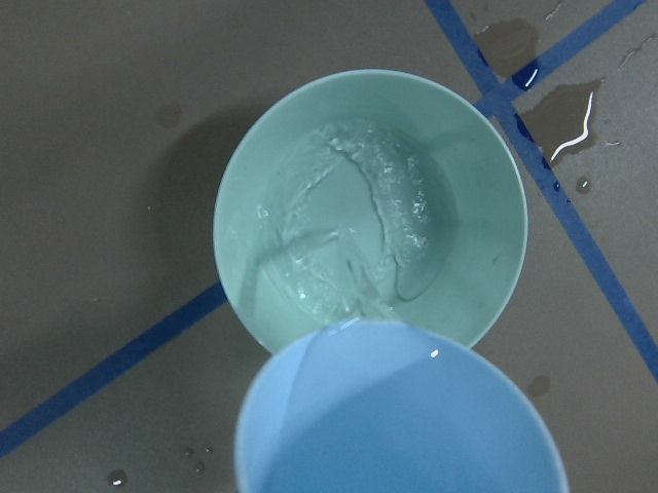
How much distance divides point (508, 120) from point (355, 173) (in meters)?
0.079

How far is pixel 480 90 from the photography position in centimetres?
22.2

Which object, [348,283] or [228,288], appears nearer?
[228,288]

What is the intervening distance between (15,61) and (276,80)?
0.109 m

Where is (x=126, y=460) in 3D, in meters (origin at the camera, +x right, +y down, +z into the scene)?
(-0.094, 0.101, 0.220)

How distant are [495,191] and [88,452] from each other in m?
0.214

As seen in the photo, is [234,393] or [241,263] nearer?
[241,263]

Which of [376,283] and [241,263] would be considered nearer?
[241,263]

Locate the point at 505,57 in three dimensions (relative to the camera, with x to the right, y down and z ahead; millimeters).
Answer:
(82, -88, 221)

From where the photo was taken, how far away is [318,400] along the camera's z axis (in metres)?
0.159

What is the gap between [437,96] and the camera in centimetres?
17.7

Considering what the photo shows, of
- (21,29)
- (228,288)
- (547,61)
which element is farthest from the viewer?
(547,61)

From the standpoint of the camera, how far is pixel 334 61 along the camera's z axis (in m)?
0.212

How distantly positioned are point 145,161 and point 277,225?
0.064 m

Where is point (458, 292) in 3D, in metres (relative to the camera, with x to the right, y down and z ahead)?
(0.056, 0.021, 0.206)

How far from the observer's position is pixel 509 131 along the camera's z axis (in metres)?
0.226

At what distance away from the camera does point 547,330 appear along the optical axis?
23.8 cm

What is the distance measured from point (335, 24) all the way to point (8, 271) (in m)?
0.180

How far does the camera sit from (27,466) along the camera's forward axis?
21.5cm

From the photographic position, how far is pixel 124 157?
20.7 centimetres

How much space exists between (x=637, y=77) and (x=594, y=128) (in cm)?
3.3

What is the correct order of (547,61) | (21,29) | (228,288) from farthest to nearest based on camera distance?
(547,61)
(21,29)
(228,288)

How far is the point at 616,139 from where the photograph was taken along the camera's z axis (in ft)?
0.760
